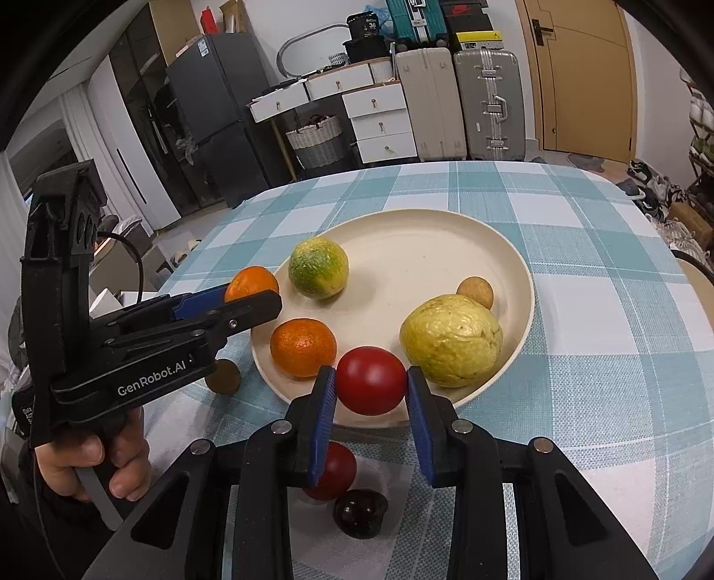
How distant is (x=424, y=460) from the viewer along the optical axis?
0.074 metres

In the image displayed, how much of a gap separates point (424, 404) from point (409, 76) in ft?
6.734

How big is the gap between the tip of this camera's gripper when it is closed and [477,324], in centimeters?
6.4

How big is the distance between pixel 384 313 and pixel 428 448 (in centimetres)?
16.4

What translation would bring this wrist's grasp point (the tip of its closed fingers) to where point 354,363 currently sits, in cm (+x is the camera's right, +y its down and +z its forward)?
(-0.8, -1.2, -1.2)

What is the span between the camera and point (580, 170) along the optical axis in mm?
359

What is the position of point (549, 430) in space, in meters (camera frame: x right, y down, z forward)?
(0.115, 0.079, 0.134)

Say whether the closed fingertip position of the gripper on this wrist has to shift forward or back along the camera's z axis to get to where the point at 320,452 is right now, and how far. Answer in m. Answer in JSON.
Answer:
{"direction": "back", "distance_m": 0.053}

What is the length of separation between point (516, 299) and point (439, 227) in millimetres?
132

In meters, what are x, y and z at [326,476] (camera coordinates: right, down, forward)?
(-0.023, 0.089, 0.124)

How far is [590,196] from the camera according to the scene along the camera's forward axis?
0.971 ft

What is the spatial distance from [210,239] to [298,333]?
46.8cm

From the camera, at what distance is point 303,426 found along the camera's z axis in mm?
80

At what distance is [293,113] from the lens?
1.893 metres

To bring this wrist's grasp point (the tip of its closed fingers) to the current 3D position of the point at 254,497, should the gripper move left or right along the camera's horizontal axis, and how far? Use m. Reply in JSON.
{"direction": "left", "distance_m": 0.028}

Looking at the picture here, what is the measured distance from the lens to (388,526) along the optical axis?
12.3cm

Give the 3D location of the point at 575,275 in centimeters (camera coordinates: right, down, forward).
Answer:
(19.8, -3.1, 20.7)

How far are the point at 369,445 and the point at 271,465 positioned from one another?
0.380 feet

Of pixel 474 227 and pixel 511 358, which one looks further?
pixel 474 227

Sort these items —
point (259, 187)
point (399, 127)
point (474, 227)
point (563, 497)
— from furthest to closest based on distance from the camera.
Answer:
point (259, 187) → point (399, 127) → point (474, 227) → point (563, 497)

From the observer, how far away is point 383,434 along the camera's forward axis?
0.543ft

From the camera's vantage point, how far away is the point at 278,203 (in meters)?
0.523

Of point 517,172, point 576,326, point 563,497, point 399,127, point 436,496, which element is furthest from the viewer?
point 399,127

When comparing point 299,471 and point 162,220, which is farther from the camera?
point 162,220

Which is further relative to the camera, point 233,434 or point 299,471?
point 233,434

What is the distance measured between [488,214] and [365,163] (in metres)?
2.000

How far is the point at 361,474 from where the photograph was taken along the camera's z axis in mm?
150
